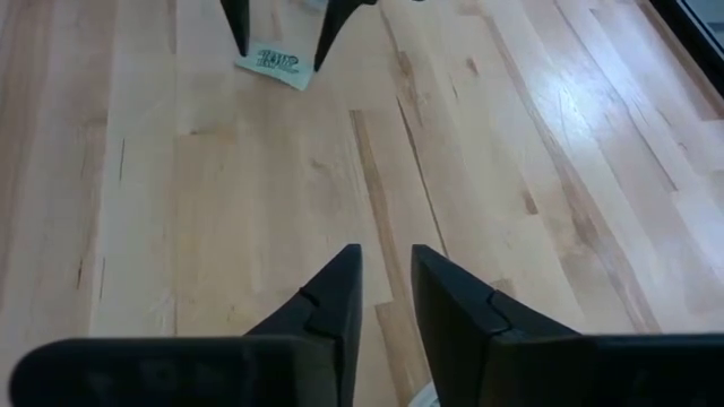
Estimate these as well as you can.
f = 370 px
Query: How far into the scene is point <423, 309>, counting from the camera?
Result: Depth: 9.3 centimeters.
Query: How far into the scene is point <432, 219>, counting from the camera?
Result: Depth: 26.8 centimeters.
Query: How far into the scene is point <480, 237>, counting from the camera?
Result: Depth: 26.8 centimeters.
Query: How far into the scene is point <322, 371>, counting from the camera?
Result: Depth: 4.8 centimeters.
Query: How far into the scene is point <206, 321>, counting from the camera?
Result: Depth: 21.5 centimeters.
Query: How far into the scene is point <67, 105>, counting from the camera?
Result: Depth: 26.1 centimeters.
